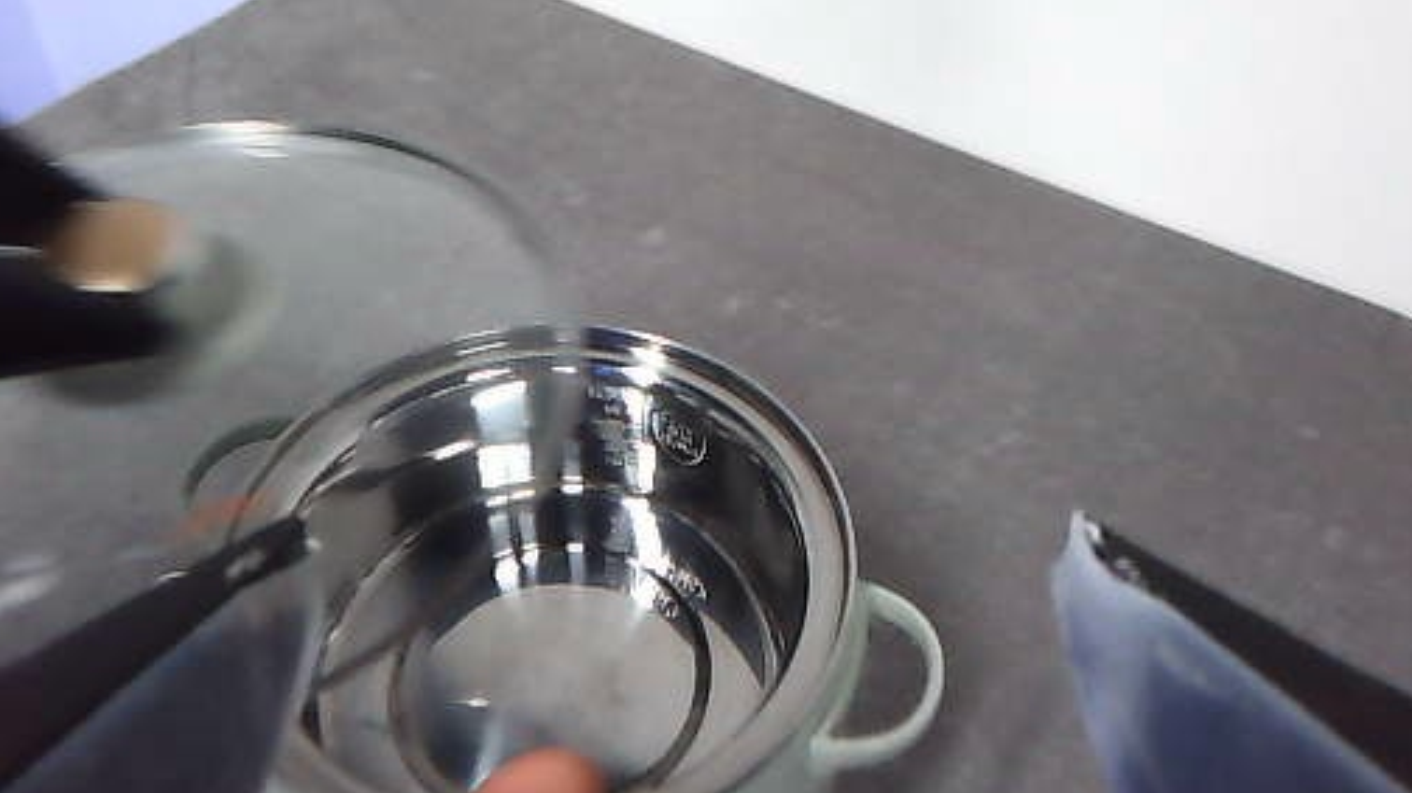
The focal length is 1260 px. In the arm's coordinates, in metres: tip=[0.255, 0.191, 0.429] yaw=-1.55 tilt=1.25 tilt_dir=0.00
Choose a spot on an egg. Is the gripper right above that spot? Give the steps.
Egg: at (547, 783)
Spot straight below the gripper: below the picture
Gap right in the picture ~ -0.028 m
Gap up in the picture ~ 0.157 m
Picture right, in the arm's axes = (cos(yaw), sin(yaw)) = (cos(-1.55), sin(-1.55)) = (0.021, -1.000)
Picture up, in the arm's axes = (-sin(yaw), cos(yaw)) = (1.000, 0.021)
Move = gap right * picture right + gap up * picture up = -0.028 * (0.021, -1.000) + 0.157 * (1.000, 0.021) = (0.156, 0.031) m
Target = tip + move = (0.255, 0.191) + (0.156, 0.031) = (0.411, 0.222) m
Length of the move = sqrt(0.156**2 + 0.031**2) = 0.159 m
Lined up (within 0.02 m)? 0.159 >= 0.02, so no
